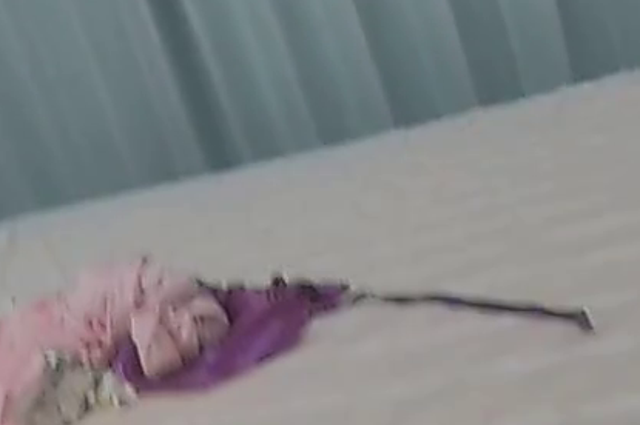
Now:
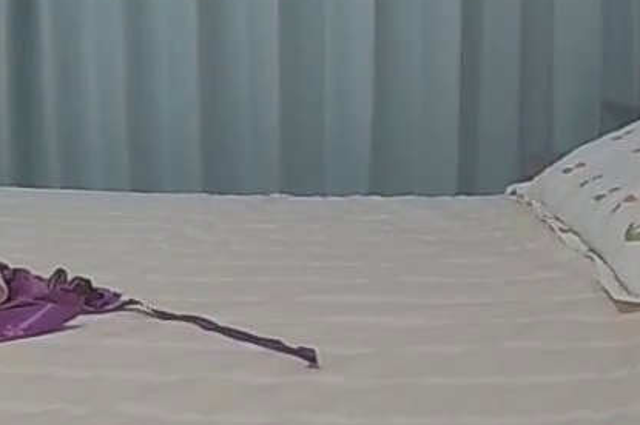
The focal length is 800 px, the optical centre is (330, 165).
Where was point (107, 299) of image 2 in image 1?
[335, 295]
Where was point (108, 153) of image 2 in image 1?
[290, 112]
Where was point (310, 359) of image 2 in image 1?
[581, 322]
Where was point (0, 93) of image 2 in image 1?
[167, 85]
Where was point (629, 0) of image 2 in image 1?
out of view
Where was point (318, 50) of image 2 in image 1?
out of view
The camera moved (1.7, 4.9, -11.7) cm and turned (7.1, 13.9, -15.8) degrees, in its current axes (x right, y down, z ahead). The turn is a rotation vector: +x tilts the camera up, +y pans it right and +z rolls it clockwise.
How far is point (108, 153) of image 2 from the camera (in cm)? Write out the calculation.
Same point in image 1: (290, 112)
Lens distortion: small
With the camera's turn undone = (290, 112) rotated by (-7.1, -13.9, 15.8) degrees = (95, 174)
Parallax in y = 174 - 153 = 21 px
Pixels from centre = 174 - 165 = 9 px
Depth = (focal length × move down - pixels from centre × move ahead) / parallax = (800 × 4.9 - 9 × (-11.7)) / 21 = (3920 - (-105.3)) / 21 = 4025.3 / 21 = 191.7 cm
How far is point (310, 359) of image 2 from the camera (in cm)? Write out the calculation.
Same point in image 1: (581, 322)
Lens distortion: too large to triangulate
Depth ≈ 73.8 cm
